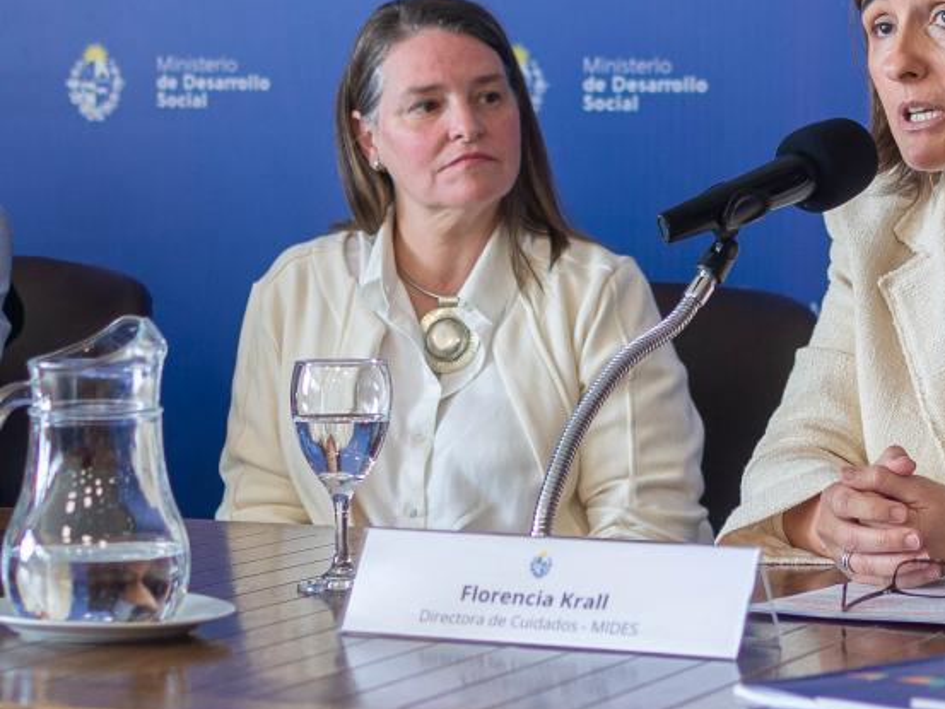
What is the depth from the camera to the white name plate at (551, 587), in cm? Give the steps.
Edge pixels: (354, 577), (750, 605)
True size across the line of sight ≈ 26.7 cm
Size in the image = √((750 − 354)² + (605 − 577)²) = 397 px
Focal length ≈ 5850 px
Distance from the camera = focal length × true size / size in the image = 5850 × 26.7 / 397 = 393.4 cm
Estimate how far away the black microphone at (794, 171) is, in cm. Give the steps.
Edge pixels: (664, 242), (872, 138)
True size across the line of sight ≈ 16.5 cm
Size in the image = √((872 − 664)² + (242 − 138)²) = 233 px
Distance from the camera = focal length × true size / size in the image = 5850 × 16.5 / 233 = 414.3 cm
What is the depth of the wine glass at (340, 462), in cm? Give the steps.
Edge pixels: (340, 358), (340, 594)
True size across the line of sight ≈ 16.7 cm
Size in the image = 594 − 358 = 236 px
Distance from the camera = focal length × true size / size in the image = 5850 × 16.7 / 236 = 414.0 cm
